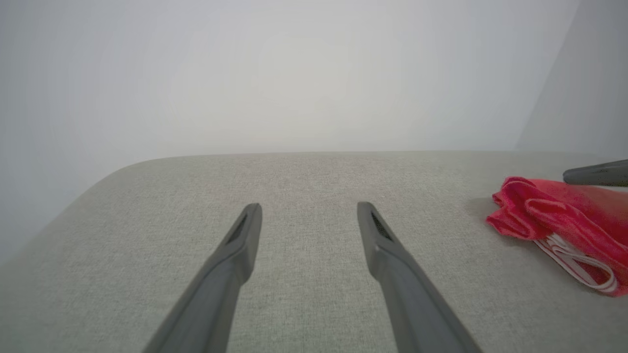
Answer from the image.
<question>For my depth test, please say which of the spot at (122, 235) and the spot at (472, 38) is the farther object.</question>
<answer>the spot at (472, 38)</answer>
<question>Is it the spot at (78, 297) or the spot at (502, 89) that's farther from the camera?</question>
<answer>That would be the spot at (502, 89).</answer>
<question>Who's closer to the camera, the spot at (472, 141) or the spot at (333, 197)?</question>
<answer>It looks like the spot at (333, 197) is nearer.</answer>
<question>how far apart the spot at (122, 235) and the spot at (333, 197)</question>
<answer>25.0 centimeters or so.</answer>
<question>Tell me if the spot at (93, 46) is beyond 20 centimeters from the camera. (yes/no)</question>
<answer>yes</answer>
